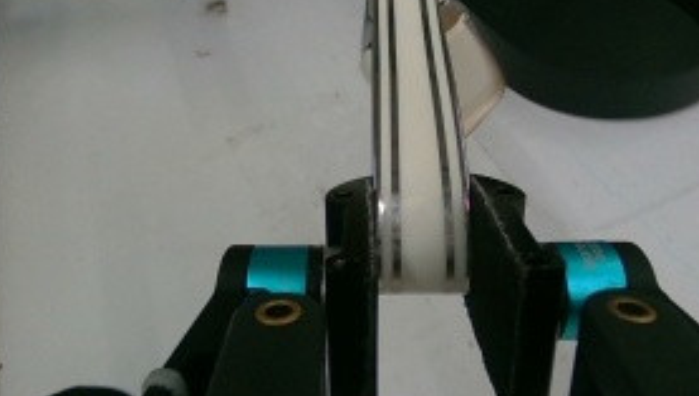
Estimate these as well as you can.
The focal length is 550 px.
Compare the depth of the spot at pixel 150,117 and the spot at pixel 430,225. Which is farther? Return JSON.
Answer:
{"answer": "spot at pixel 150,117"}
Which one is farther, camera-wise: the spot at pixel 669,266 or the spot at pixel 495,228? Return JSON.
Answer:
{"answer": "spot at pixel 669,266"}
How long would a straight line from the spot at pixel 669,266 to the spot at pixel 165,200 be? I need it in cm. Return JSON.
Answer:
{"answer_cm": 25.4}
